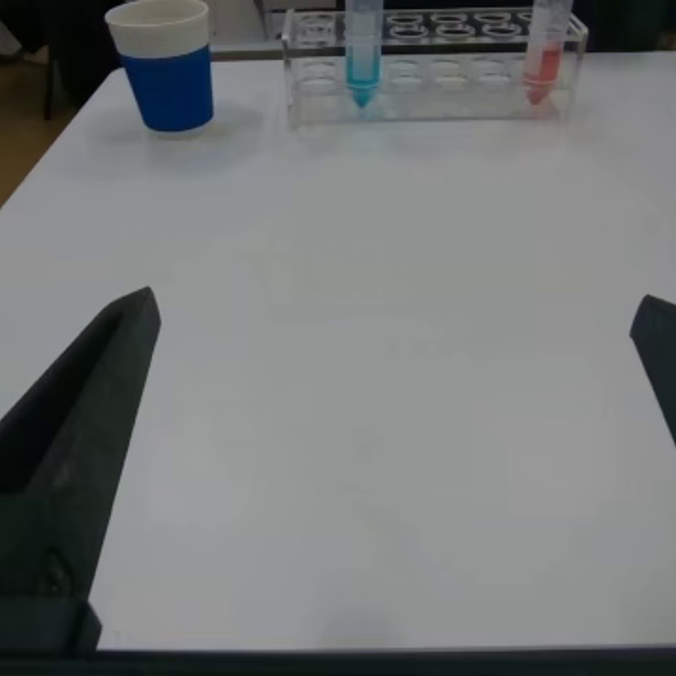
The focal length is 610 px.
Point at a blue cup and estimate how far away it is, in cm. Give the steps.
Pixel: (158, 27)
Edges: (126, 69), (209, 63)
Size in the image = √((209 − 126)² + (69 − 63)²) = 83 px
Actual size ≈ 6.2 cm
Distance from the camera = focal length × actual size / size in the image = 610 × 6.2 / 83 = 45.6 cm
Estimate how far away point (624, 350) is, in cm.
31.1
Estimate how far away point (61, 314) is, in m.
0.34
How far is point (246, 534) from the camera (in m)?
0.24
